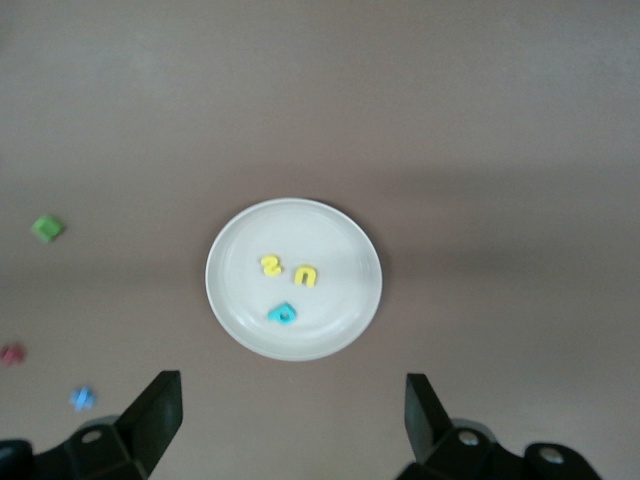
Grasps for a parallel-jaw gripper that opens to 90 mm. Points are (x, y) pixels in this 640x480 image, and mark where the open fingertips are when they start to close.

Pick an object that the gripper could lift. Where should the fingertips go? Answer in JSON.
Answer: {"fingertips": [[306, 257], [308, 291]]}

